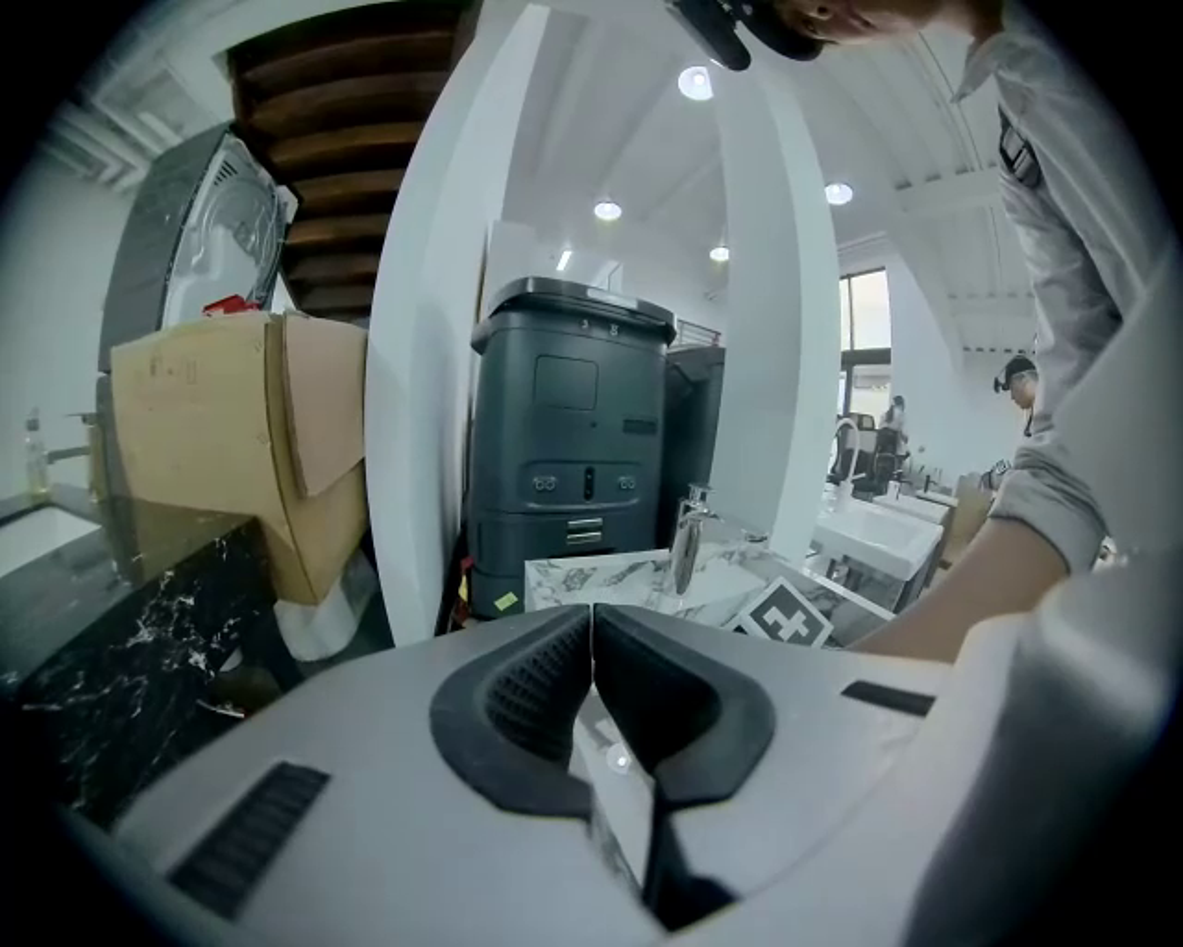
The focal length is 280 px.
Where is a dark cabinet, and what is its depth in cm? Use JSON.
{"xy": [564, 454], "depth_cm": 71.3}
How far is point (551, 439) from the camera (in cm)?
69.4
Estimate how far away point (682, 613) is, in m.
0.372
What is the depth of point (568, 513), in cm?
74.4
